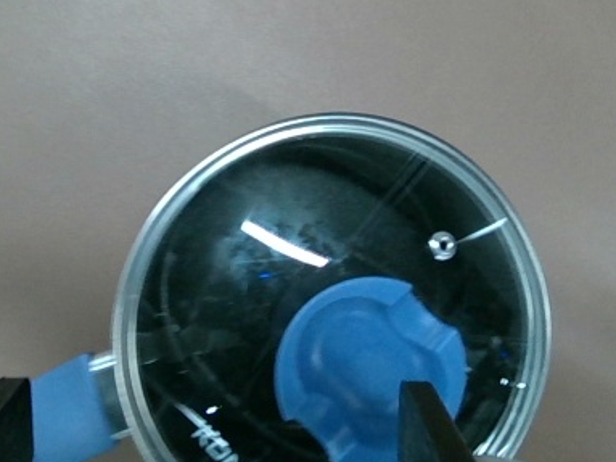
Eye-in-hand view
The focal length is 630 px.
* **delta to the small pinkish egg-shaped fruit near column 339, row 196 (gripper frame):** small pinkish egg-shaped fruit not found
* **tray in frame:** false
